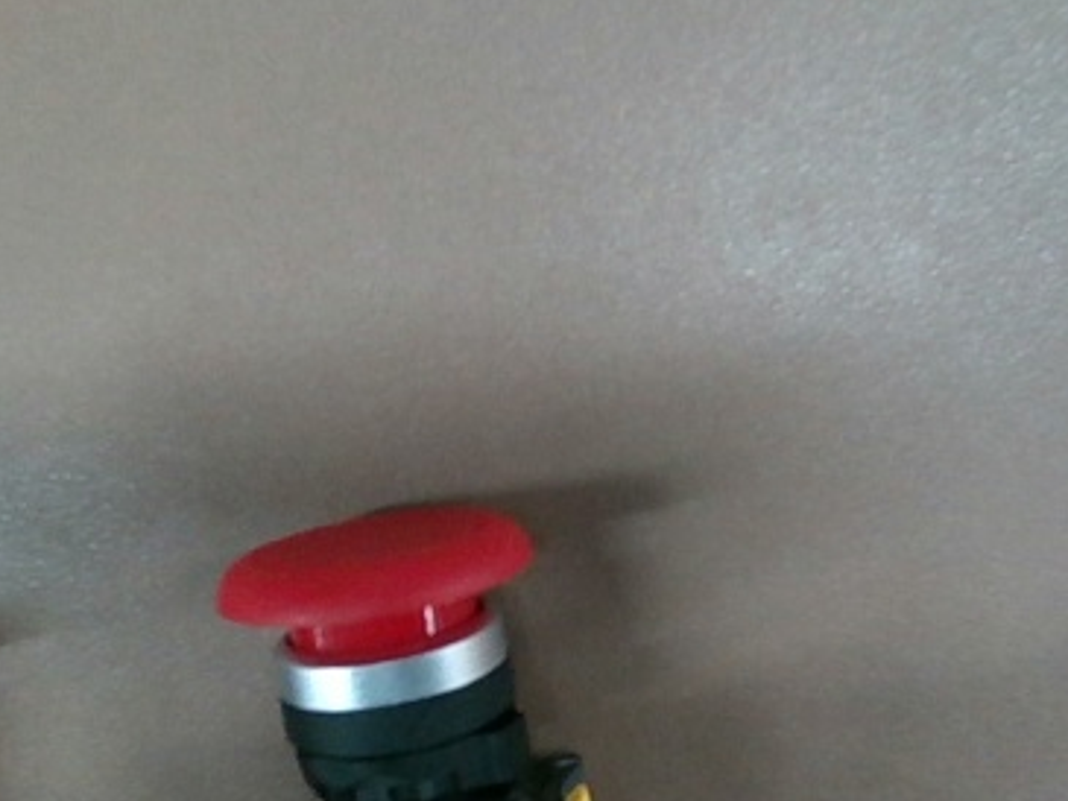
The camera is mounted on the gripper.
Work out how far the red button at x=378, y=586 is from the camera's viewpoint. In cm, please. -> 13.5 cm
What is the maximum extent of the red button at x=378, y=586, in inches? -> 1.5 in
